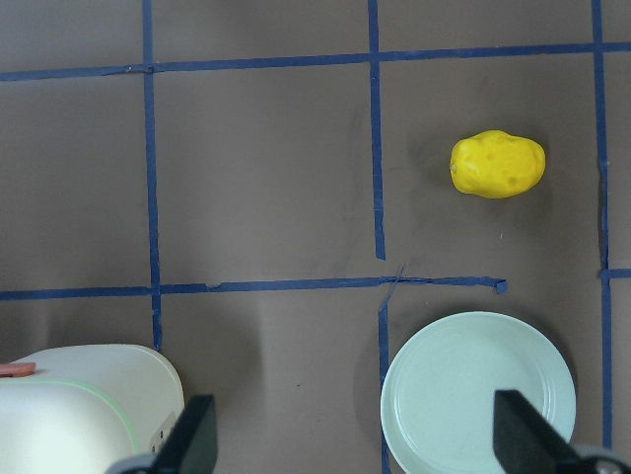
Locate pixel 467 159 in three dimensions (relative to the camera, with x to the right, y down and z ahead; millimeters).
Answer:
(140, -71, 437)

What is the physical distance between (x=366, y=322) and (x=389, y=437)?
12.1cm

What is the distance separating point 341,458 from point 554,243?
327 mm

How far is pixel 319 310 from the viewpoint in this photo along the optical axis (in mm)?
494

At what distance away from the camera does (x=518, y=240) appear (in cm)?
48.6

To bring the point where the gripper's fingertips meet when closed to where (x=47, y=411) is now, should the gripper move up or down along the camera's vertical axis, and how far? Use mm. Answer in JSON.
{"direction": "down", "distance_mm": 68}

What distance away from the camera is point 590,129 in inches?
18.92

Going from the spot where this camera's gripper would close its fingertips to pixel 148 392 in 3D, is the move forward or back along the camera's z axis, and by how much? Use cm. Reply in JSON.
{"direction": "forward", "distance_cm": 24.5}

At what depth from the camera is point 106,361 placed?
0.41 metres

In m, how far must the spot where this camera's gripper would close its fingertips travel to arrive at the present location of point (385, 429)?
0.35

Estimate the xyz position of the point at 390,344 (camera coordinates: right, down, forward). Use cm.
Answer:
(7.5, 11.9, 49.3)

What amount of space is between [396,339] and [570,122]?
29.4cm

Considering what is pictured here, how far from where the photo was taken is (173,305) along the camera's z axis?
0.50 m

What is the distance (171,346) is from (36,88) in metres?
0.32

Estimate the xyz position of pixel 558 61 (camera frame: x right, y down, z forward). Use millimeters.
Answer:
(250, -182, 480)

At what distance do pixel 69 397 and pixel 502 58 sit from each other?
50.7cm

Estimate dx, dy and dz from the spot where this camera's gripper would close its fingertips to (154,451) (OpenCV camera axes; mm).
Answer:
(-151, 123, 222)

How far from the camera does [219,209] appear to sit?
49.3cm

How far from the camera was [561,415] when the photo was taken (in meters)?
0.47

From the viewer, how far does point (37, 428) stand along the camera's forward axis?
0.32 m

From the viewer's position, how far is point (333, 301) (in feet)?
1.62

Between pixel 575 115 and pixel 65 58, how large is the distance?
550 mm
